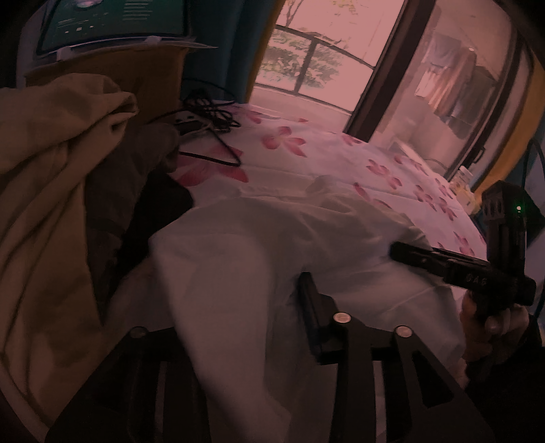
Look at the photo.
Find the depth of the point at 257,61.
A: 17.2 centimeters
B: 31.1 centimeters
B

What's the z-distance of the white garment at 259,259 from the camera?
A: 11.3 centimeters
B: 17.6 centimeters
A

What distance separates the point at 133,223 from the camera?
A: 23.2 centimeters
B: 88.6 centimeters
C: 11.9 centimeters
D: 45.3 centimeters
C

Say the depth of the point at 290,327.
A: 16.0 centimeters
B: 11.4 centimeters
B

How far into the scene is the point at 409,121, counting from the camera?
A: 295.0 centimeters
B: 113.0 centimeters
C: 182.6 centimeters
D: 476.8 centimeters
C

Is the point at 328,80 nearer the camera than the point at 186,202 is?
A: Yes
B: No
B

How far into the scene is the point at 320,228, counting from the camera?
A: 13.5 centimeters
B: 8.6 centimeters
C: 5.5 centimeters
A

